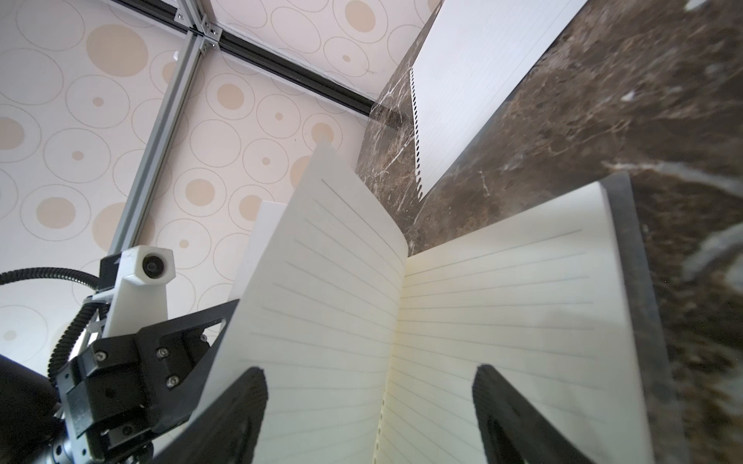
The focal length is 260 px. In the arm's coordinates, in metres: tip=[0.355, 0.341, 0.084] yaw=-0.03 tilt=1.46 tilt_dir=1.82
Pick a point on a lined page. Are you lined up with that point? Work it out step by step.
Lined page: pixel (514, 300)
Going straight down, the gripper lands at: (518, 403)
Error right in the picture ≈ 0.019 m
Error up in the picture ≈ 0.038 m
Picture right, in the arm's axes = (cos(yaw), sin(yaw)) = (cos(-0.03), sin(-0.03)) = (1.000, -0.030)
Picture up, in the arm's axes = (-sin(yaw), cos(yaw)) = (0.030, 1.000)
Move = error right · picture right + error up · picture up = 0.019 · (1.000, -0.030) + 0.038 · (0.030, 1.000) = (0.020, 0.037) m
Target = tip + move = (0.355, 0.341) + (0.020, 0.037) = (0.375, 0.378) m
Distance to move = √(0.020² + 0.037²) = 0.042 m
Lined up (within 0.02 m)? 0.042 ≥ 0.02, so no
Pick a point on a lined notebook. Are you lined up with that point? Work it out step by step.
Lined notebook: pixel (390, 381)
Going straight down, the gripper lands at: (518, 403)
Error right in the picture ≈ -0.113 m
Error up in the picture ≈ 0.042 m
Picture right, in the arm's axes = (cos(yaw), sin(yaw)) = (cos(-0.03), sin(-0.03)) = (1.000, -0.030)
Picture up, in the arm's axes = (-sin(yaw), cos(yaw)) = (0.030, 1.000)
Move = error right · picture right + error up · picture up = -0.113 · (1.000, -0.030) + 0.042 · (0.030, 1.000) = (-0.112, 0.045) m
Target = tip + move = (0.355, 0.341) + (-0.112, 0.045) = (0.243, 0.386) m
Distance to move = √((-0.112)² + 0.045²) = 0.121 m
Lined up (within 0.02 m)? 0.121 ≥ 0.02, so no
